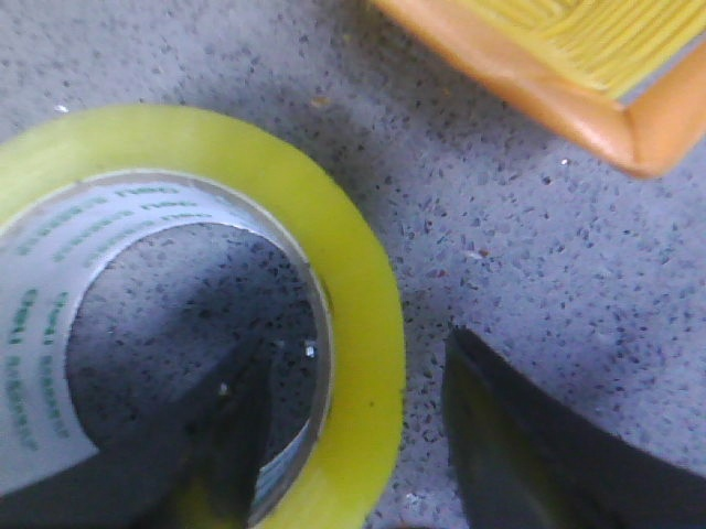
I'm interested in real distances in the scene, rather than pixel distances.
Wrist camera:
> How far apart, point to point, are point (49, 378) and point (23, 317)?
21 millimeters
> depth check: point (675, 368) beyond point (23, 317)?
[a] No
[b] Yes
[b]
> From where this photo was taken, how far away is point (471, 209)?
[a] 700 millimeters
[b] 164 millimeters
[c] 431 millimeters
[d] 266 millimeters
[b]
> Estimate the camera's range to point (49, 378).
[a] 258 millimeters
[b] 49 millimeters
[c] 148 millimeters
[d] 85 millimeters
[c]
> At what distance from the camera does point (220, 313) appear?
[a] 158 millimeters
[b] 106 millimeters
[c] 71 millimeters
[a]
> If you measured straight from point (174, 216) to point (65, 39) with a ruler, what would you get?
[a] 73 millimeters
[b] 16 millimeters
[c] 27 millimeters
[d] 44 millimeters
[a]
> So how far is point (220, 313) from point (675, 368)?
[a] 132 millimeters
[b] 287 millimeters
[c] 61 millimeters
[a]
